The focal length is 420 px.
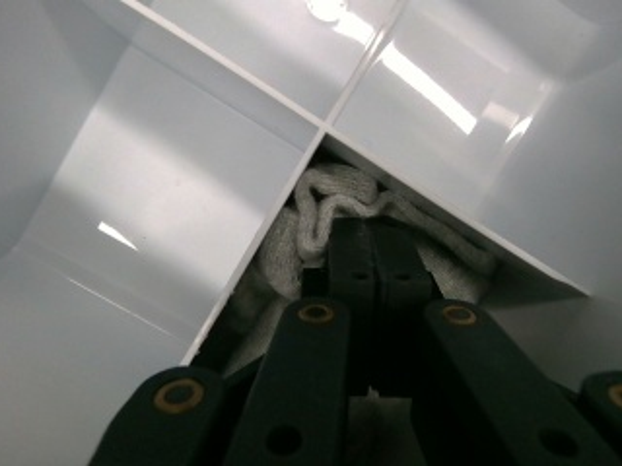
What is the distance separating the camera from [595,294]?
7.8 cm

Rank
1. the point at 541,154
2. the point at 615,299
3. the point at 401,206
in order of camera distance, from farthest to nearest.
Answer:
the point at 541,154, the point at 401,206, the point at 615,299

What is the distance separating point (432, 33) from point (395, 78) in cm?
1.7

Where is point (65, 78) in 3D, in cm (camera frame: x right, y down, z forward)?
(-6.0, -3.8, 10.5)

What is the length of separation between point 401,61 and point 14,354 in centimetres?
12.5

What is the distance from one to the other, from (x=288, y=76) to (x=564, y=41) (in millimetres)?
84

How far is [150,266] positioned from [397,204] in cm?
7.6

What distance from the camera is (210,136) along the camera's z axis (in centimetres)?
12.4

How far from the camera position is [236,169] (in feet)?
0.413

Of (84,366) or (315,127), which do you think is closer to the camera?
(315,127)

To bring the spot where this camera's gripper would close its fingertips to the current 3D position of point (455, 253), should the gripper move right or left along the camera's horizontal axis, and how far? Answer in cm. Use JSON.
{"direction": "right", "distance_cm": 2.1}

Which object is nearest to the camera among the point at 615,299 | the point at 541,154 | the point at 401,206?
the point at 615,299

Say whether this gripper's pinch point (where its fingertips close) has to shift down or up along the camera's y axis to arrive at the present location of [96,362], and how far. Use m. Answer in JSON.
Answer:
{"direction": "down", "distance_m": 0.026}

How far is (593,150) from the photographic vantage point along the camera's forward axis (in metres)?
0.101

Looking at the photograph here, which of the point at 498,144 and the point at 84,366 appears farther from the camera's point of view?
the point at 498,144

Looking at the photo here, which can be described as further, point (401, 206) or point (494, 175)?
point (494, 175)

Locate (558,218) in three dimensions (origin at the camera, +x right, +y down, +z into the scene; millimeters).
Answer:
(60, -4, 99)

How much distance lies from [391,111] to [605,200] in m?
0.062

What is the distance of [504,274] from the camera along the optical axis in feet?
0.333

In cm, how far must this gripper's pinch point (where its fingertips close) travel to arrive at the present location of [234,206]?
4.1

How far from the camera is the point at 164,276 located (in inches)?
5.06

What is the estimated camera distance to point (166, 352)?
0.124m

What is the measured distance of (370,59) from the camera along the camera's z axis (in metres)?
0.114

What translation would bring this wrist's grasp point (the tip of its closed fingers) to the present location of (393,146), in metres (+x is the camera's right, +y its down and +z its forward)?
(0.012, -0.033, 0.015)

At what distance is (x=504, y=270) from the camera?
0.332 ft

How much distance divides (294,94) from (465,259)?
68 millimetres

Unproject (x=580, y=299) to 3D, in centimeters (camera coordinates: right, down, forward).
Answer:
(5.2, 1.3, 8.0)
